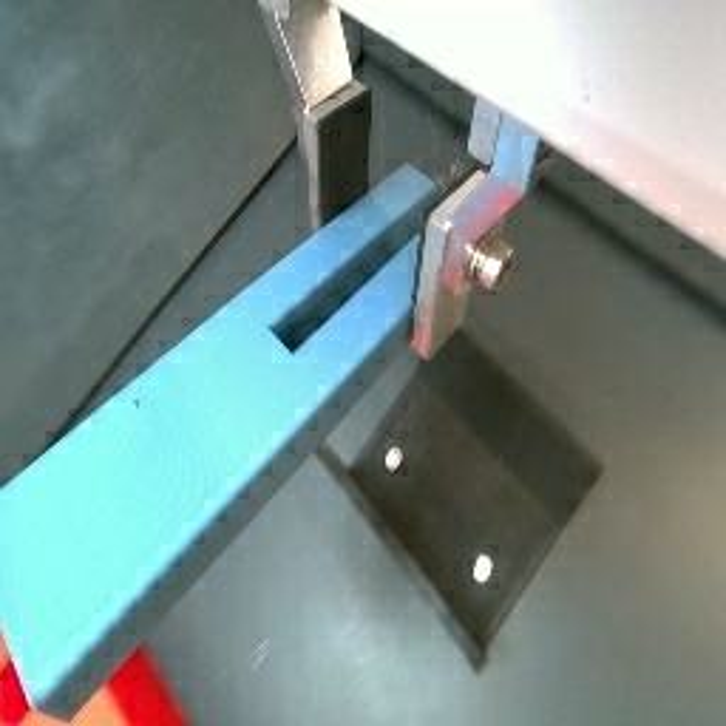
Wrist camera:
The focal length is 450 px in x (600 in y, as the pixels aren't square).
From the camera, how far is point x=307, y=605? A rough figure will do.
About 30 cm.
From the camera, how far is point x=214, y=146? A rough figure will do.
About 39 cm.
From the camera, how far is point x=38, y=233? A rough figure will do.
About 35 cm.
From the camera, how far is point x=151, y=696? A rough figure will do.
About 29 cm.
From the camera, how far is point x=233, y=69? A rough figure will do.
About 38 cm.
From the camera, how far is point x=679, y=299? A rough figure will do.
About 29 cm.
